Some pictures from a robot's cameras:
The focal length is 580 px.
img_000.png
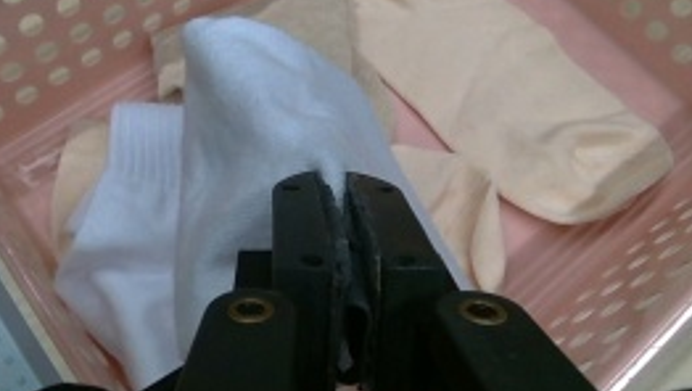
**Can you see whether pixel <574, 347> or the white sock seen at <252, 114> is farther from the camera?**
Pixel <574, 347>

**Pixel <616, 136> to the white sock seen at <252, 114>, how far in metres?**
0.187 m

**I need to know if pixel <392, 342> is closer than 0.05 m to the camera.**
No

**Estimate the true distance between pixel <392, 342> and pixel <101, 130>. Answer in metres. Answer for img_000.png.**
0.186 m

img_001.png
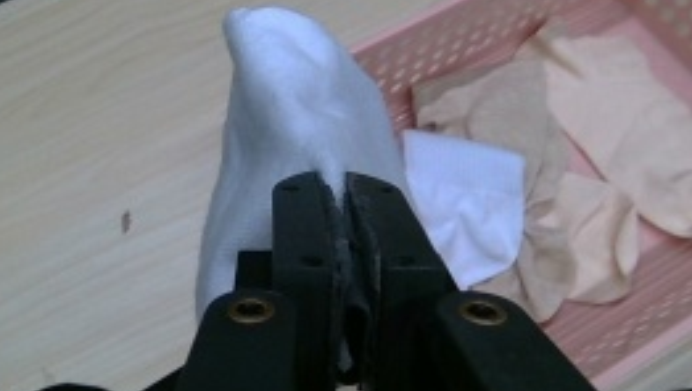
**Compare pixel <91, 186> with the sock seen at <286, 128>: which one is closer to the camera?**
The sock seen at <286, 128>

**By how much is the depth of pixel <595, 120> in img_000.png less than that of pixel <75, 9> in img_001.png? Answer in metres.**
0.159 m

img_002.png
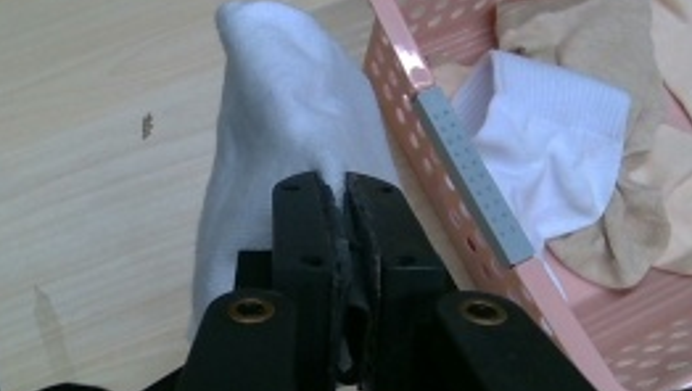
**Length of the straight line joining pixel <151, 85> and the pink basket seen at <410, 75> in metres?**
0.155 m

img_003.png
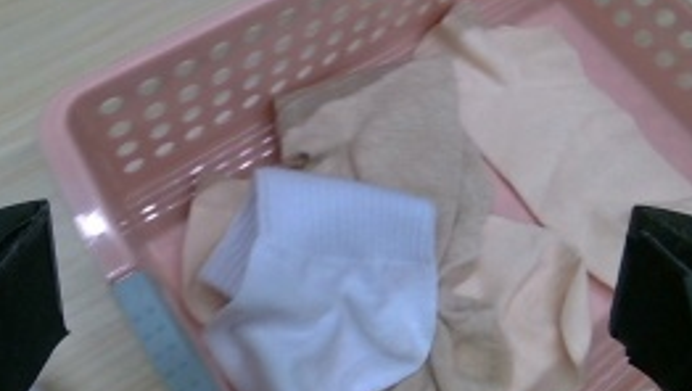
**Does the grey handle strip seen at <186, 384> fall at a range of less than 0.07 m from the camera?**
No

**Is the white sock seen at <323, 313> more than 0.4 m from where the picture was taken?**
No

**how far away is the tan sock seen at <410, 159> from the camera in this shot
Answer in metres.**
0.257 m

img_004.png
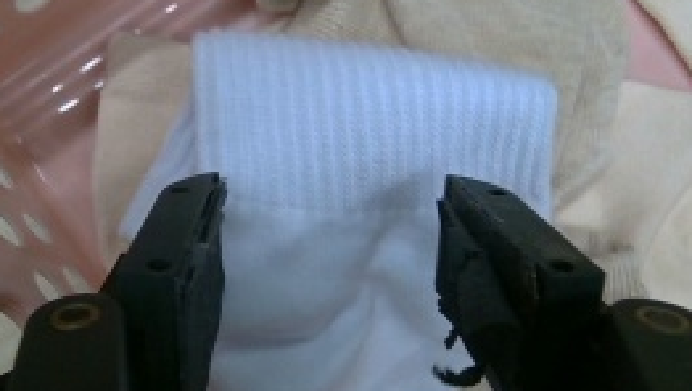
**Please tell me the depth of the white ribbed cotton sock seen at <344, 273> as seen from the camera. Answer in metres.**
0.112 m

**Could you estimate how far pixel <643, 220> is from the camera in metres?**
0.158 m

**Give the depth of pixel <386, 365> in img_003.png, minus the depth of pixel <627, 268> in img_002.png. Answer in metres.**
-0.074 m

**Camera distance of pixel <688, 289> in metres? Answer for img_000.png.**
0.159 m

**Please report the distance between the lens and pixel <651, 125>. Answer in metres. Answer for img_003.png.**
0.320 m

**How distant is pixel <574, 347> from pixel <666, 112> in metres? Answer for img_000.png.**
0.154 m

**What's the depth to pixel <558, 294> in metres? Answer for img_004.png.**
0.072 m

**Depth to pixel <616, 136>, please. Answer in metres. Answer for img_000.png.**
0.262 m

